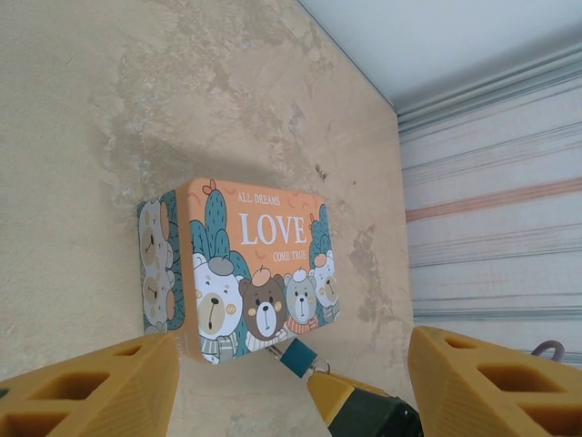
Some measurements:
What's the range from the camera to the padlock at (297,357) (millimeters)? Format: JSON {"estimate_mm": 328}
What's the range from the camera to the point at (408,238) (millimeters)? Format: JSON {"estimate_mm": 815}
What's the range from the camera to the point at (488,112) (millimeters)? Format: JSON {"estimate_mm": 775}
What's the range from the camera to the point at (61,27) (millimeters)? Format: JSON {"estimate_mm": 268}
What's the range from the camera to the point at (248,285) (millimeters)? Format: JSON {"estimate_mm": 272}
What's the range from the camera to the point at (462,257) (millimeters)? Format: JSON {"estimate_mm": 738}
